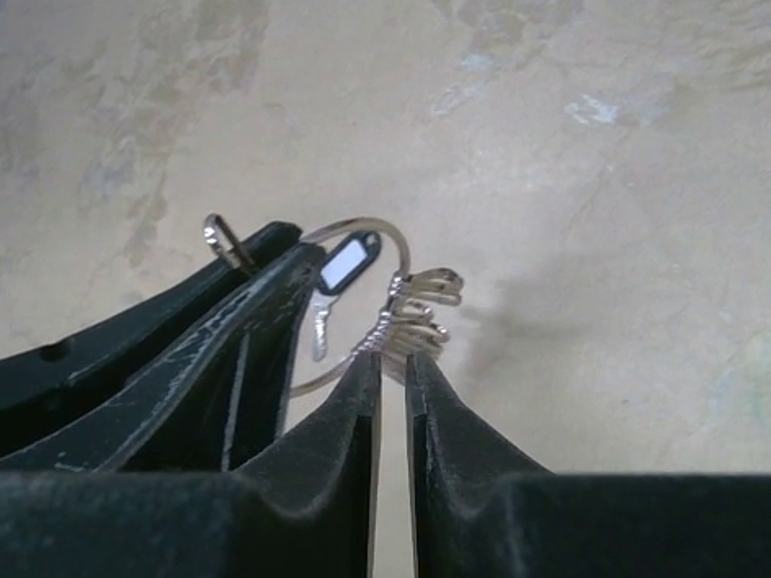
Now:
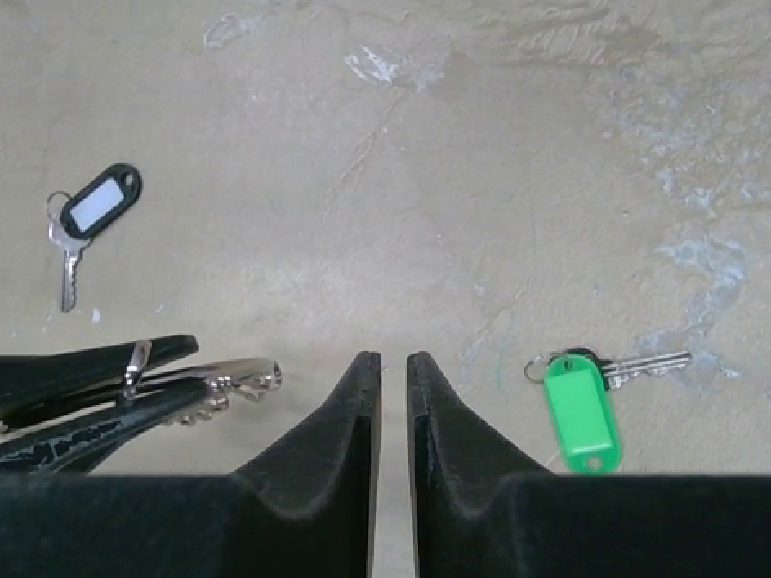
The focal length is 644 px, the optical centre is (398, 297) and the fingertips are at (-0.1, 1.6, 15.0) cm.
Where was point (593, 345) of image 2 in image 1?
out of view
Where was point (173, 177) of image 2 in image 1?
[410, 233]
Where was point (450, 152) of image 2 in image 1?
[680, 182]
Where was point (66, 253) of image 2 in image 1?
[317, 309]
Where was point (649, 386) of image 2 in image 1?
out of view
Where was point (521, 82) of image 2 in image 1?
[754, 103]
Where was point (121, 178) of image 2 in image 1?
[363, 239]
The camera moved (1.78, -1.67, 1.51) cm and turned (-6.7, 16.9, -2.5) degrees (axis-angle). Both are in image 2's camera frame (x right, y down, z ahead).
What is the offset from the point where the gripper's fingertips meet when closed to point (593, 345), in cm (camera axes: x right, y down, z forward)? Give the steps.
Match in image 1: out of view, so can't triangulate
Depth by eye ≈ 25.2 cm
Right of the camera = (x − centre x) × depth ÷ focal length = (593 − 398) × 25.2 ÷ 644 = 7.6 cm
Down from the camera = (y − centre y) × depth ÷ focal length = (345 − 297) × 25.2 ÷ 644 = 1.9 cm
From the fingertips = (right, down, depth) − fingertips = (7.6, 1.9, 25.2) − (-0.1, 1.6, 15.0) = (7.7, 0.3, 10.2) cm
Between the fingers? no
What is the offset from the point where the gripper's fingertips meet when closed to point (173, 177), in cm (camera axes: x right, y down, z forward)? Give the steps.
Match in image 1: (410, 233)
Lens distortion: small
Without the rotation = (410, 233) rotated by (6.7, -16.9, 2.5) degrees = (218, 147)
Parallax in x = 218 − 173 = 45 px
Pixels from centre = 218 − 398 = -180 px
Depth = (focal length × move right − pixels from centre × move ahead) ÷ parallax = (644 × 1.78 − (-180) × 1.51) ÷ 45 = (1146.32 − (-271.8)) ÷ 45 = 1418.12 ÷ 45 = 31.5 cm
Right of the camera = (x − centre x) × depth ÷ focal length = (173 − 398) × 31.5 ÷ 644 = -11.0 cm
Down from the camera = (y − centre y) × depth ÷ focal length = (177 − 297) × 31.5 ÷ 644 = -5.9 cm
From the fingertips = (right, down, depth) − fingertips = (-11.0, -5.9, 31.5) − (-0.1, 1.6, 15.0) = (-10.9, -7.5, 16.5) cm
Between the fingers? no
